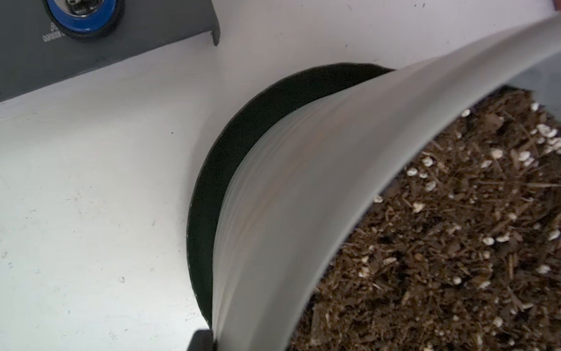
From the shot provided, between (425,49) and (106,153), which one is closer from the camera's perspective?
(106,153)

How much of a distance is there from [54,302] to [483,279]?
272 millimetres

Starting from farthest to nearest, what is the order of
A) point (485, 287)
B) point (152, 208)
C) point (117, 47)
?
point (152, 208), point (485, 287), point (117, 47)

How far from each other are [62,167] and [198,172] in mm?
96

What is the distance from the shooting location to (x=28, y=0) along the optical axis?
153 millimetres

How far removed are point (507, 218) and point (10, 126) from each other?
0.304 m

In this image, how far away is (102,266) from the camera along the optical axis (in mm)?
216

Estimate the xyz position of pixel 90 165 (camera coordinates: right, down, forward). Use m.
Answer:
(-0.135, -0.006, 0.207)

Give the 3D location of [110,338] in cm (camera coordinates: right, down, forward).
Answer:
(-12.8, 11.4, 22.3)

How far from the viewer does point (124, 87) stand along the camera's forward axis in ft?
0.679

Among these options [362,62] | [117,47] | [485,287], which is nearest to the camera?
[117,47]

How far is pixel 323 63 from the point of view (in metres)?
0.238

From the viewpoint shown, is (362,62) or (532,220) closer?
(532,220)

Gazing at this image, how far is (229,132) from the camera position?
0.719 ft

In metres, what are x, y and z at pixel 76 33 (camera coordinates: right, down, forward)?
(-0.111, -0.073, 0.155)

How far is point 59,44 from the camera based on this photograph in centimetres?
15.9

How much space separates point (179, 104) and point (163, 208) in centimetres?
7.1

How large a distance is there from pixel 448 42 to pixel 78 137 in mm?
280

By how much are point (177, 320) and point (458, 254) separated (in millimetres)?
187

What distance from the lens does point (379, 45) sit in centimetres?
24.6

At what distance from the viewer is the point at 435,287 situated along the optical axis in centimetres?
18.5

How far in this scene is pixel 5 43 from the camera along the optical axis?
0.500 feet
